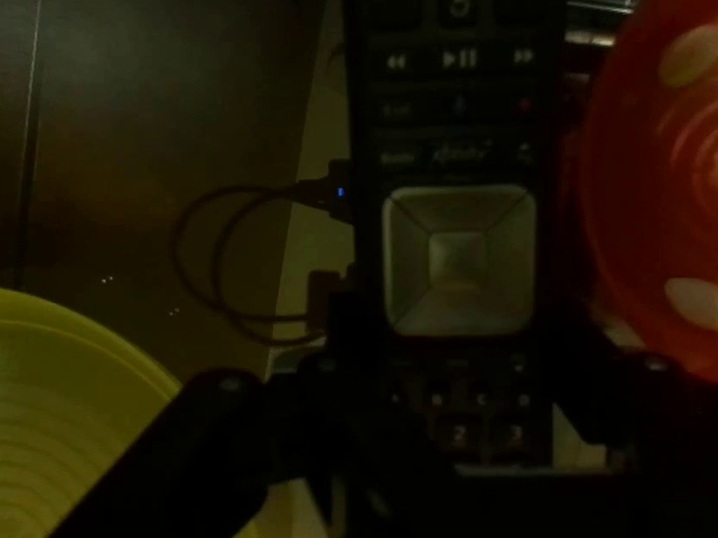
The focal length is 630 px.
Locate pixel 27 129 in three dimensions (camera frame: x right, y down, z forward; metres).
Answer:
(-0.154, -0.065, 0.285)

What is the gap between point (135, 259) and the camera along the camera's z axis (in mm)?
289

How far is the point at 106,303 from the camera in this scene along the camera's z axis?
0.960 ft

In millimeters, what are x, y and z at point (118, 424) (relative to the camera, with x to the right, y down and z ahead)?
(-76, 49, 197)

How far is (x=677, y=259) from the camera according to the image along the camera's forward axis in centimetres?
18.0

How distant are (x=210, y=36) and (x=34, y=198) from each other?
11.2 cm

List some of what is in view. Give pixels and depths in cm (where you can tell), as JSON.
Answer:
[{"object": "remote", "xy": [459, 259], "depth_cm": 14.3}, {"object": "yellow-green bowl", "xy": [57, 375], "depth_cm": 19.7}, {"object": "red bowl", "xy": [650, 168]}]

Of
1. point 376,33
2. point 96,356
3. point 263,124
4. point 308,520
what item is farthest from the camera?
point 263,124

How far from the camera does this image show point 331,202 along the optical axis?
10.87 inches

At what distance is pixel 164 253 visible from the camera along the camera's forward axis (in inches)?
11.34

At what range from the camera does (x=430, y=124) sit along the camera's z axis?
136 millimetres

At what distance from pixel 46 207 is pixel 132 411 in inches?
5.54

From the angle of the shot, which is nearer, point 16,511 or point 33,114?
point 16,511

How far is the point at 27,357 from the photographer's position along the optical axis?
197 millimetres

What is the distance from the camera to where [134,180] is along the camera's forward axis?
28.5cm

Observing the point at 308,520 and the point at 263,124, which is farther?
the point at 263,124

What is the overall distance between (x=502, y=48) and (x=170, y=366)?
0.722 ft

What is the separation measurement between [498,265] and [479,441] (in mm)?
43
